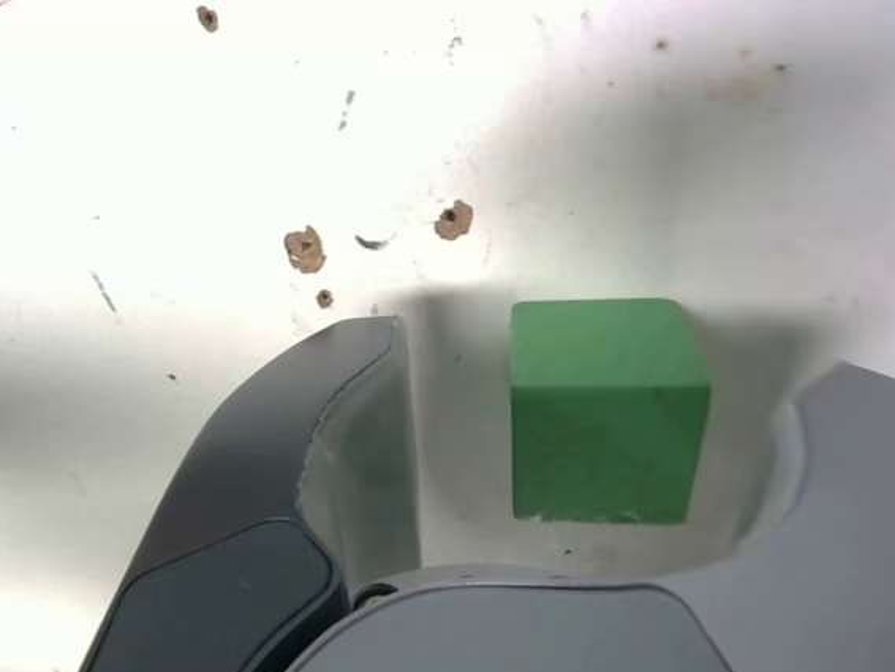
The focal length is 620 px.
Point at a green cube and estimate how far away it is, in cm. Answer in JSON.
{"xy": [609, 403], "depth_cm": 12.6}
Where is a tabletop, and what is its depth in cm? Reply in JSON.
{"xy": [307, 249], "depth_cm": 16.2}
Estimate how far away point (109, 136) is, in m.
0.153
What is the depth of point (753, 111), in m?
0.130
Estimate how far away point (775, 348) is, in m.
0.158
